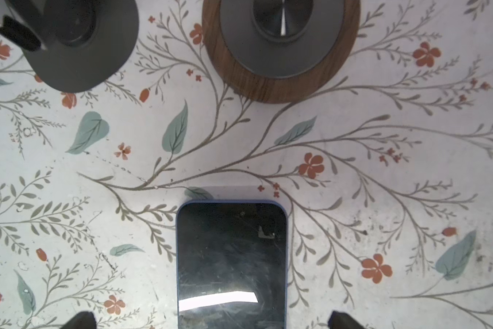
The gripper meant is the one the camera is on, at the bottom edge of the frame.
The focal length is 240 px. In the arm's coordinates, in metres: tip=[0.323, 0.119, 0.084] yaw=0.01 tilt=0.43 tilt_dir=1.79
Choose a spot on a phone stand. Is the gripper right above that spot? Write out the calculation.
Phone stand: at (281, 38)
Going straight down, the gripper lands at: (223, 268)
Gap right in the image ≈ 0.033 m
Gap up in the image ≈ 0.132 m
Image right, in the arm's axes = (cos(yaw), sin(yaw)) = (cos(0.01), sin(0.01)) = (1.000, 0.010)
Image up, in the arm's axes = (-sin(yaw), cos(yaw)) = (-0.010, 1.000)
Move = gap right · image right + gap up · image up = 0.033 · (1.000, 0.010) + 0.132 · (-0.010, 1.000) = (0.032, 0.132) m
Target = tip + move = (0.323, 0.119) + (0.032, 0.132) = (0.355, 0.251) m
Distance to move = √(0.032² + 0.132²) = 0.136 m
Lined up (within 0.02 m)? 0.136 ≥ 0.02, so no
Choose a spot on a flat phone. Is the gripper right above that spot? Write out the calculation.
Flat phone: at (232, 297)
Going straight down, the gripper lands at: (223, 268)
Gap right in the image ≈ 0.006 m
Gap up in the image ≈ -0.018 m
Image right, in the arm's axes = (cos(yaw), sin(yaw)) = (cos(0.01), sin(0.01)) = (1.000, 0.010)
Image up, in the arm's axes = (-sin(yaw), cos(yaw)) = (-0.010, 1.000)
Move = gap right · image right + gap up · image up = 0.006 · (1.000, 0.010) + (-0.018) · (-0.010, 1.000) = (0.006, -0.018) m
Target = tip + move = (0.323, 0.119) + (0.006, -0.018) = (0.329, 0.101) m
Distance to move = √(0.006² + (-0.018)²) = 0.019 m
Lined up (within 0.02 m)? 0.019 < 0.02, so yes
